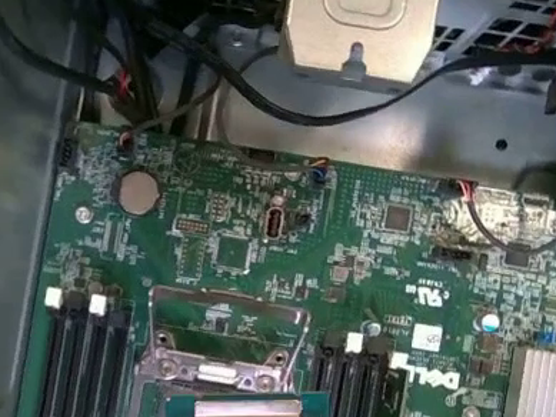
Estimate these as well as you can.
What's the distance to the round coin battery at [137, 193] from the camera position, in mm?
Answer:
263
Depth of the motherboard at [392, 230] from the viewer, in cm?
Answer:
26.4
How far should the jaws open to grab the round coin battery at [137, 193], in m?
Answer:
0.021
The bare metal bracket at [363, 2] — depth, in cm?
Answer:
18.3
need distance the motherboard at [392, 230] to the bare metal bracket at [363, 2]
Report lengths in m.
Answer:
0.111
